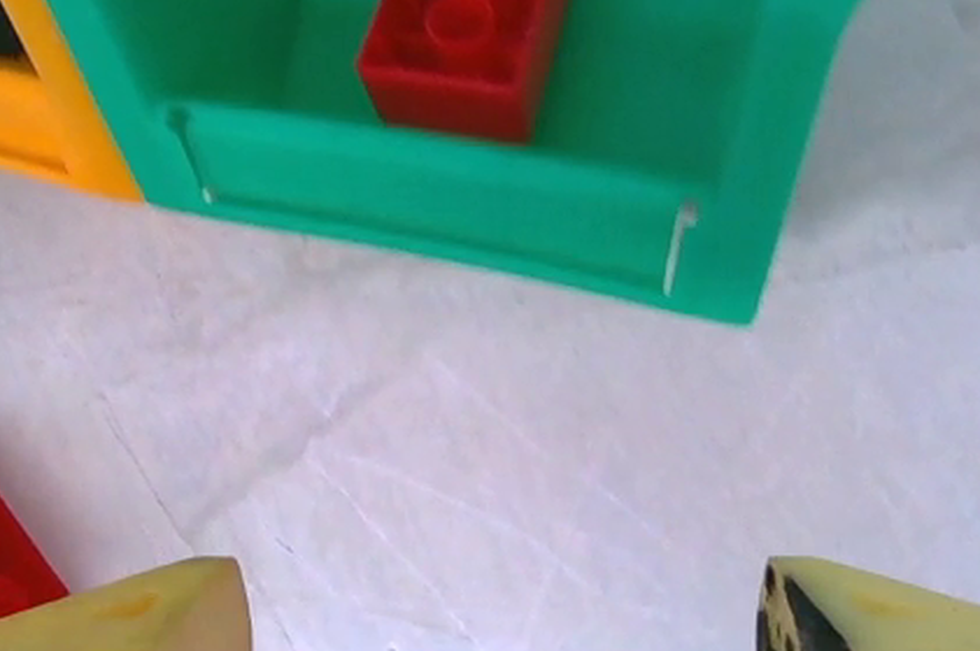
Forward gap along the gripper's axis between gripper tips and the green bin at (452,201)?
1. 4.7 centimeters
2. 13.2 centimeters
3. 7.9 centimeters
3
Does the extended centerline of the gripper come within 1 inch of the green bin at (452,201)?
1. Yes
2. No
1
